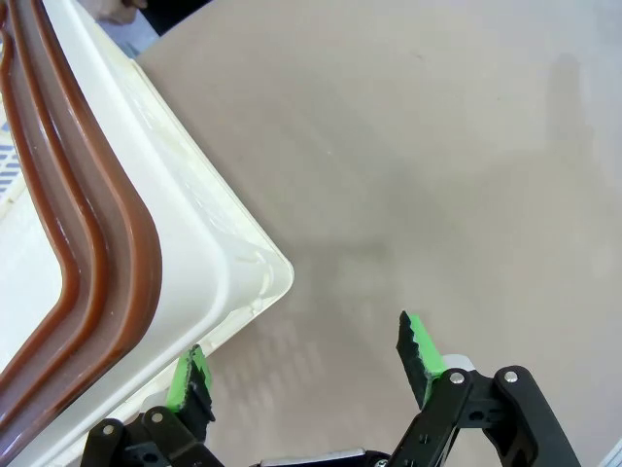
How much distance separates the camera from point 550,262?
23.9 centimetres
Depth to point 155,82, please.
27.1 centimetres
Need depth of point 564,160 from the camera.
24.6 centimetres
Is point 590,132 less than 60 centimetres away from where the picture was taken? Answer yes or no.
Yes
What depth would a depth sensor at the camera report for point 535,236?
24.2 centimetres
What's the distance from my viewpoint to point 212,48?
27.0 centimetres
